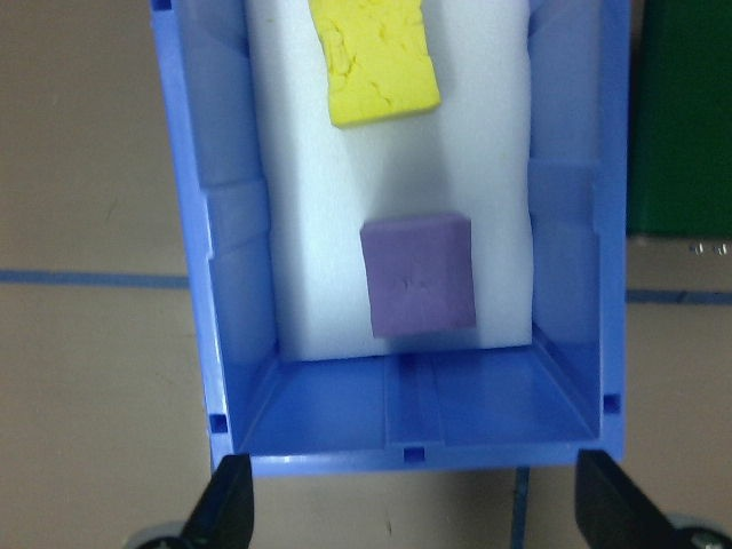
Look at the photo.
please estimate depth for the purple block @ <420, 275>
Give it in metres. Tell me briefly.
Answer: Close to 0.293 metres.
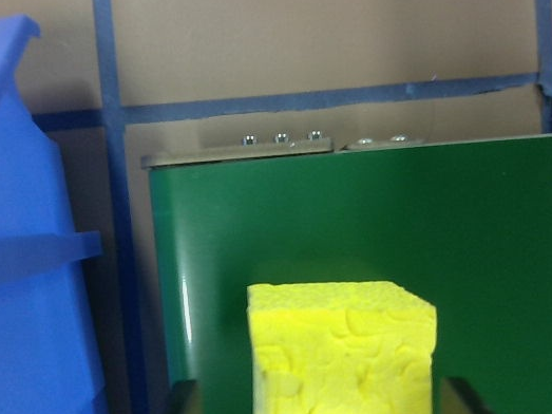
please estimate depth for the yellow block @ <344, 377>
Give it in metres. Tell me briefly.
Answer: Close to 0.147 metres.
